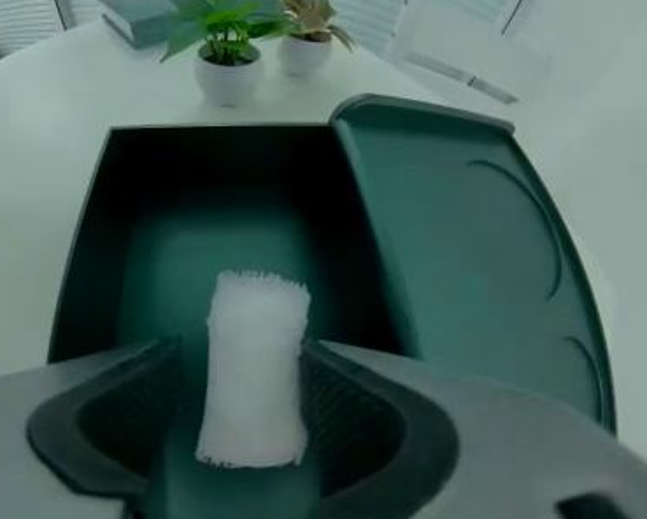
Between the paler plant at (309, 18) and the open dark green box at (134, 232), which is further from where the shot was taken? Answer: Between the open dark green box at (134, 232) and the paler plant at (309, 18), the greater distance from the camera belongs to the paler plant.
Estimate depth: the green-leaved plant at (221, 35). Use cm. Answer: The z-distance from the camera to the green-leaved plant at (221, 35) is 14 cm.
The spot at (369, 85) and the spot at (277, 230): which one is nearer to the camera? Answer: Out of the spot at (369, 85) and the spot at (277, 230), closest to the camera is the spot at (277, 230).
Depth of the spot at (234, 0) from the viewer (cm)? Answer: In this image, the depth of the spot at (234, 0) is roughly 15 cm.
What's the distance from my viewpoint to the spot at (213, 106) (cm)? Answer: The spot at (213, 106) has a depth from the camera of 20 cm.
